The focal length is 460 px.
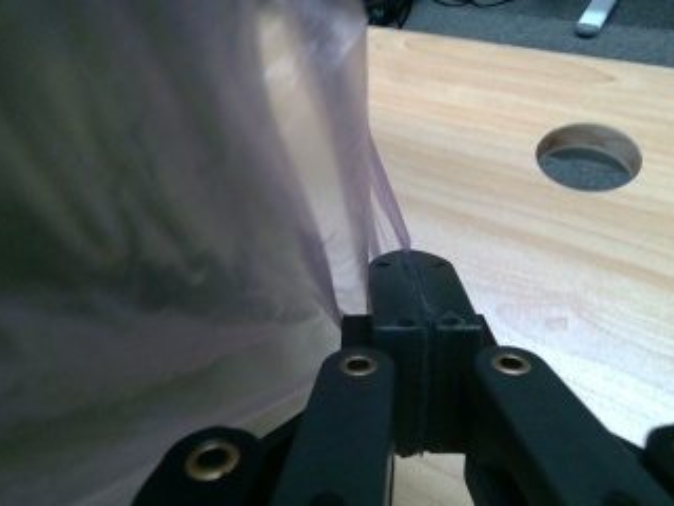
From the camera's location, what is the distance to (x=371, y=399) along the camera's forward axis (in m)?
0.06

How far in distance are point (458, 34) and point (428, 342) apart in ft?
5.27

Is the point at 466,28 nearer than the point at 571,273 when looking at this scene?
No

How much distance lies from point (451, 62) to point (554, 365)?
0.687 feet

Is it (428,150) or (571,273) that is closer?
(571,273)

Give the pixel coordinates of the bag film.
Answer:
(135, 211)

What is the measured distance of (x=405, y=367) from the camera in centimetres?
8.2

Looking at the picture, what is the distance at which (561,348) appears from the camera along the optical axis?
0.17m

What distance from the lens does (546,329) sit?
0.580 ft

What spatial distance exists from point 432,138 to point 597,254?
0.11 m

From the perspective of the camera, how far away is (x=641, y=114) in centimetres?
23.3

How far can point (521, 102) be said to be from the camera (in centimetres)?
25.8

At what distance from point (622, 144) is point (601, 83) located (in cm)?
5.0

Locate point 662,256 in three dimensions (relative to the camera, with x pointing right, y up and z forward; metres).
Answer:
(0.138, -0.001, 0.184)

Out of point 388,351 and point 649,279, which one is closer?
point 388,351

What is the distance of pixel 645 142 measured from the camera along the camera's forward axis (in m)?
0.22

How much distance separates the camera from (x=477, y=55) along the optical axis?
292 millimetres

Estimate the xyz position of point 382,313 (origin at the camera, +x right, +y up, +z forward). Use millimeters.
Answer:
(9, -12, 88)
